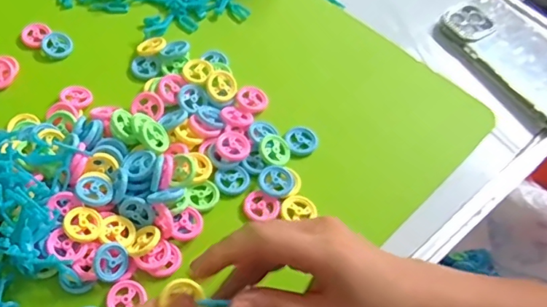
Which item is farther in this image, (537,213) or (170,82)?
(537,213)

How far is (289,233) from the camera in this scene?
11.41 inches

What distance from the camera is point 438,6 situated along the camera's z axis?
1.932 ft

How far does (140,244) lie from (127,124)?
10.8 centimetres

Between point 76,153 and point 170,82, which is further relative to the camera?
point 170,82

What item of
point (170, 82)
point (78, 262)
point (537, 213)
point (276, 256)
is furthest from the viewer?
point (537, 213)

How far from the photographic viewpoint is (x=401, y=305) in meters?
0.314

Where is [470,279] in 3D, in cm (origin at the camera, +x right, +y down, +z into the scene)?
(13.7, 9.1, 37.5)

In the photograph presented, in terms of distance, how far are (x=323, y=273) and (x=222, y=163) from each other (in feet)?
0.559

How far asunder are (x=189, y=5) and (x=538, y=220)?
1.514 ft

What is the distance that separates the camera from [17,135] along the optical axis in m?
0.409

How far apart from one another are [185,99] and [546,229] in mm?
450

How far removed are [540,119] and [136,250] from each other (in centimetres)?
39.4

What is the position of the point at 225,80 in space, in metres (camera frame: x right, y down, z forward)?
(-0.047, -0.067, 0.477)

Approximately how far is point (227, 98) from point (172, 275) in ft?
0.582

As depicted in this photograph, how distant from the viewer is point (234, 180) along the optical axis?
0.433 metres

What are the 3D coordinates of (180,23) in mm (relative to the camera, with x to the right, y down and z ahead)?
(-99, -133, 526)

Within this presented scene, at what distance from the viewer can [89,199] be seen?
1.231 ft

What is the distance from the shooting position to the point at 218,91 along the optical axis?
47.1cm

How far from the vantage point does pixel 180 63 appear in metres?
0.485

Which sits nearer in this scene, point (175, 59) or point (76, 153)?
point (76, 153)

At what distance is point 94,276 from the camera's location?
0.357m

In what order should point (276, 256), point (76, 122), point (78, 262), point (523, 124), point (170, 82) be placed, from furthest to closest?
point (523, 124)
point (170, 82)
point (76, 122)
point (78, 262)
point (276, 256)
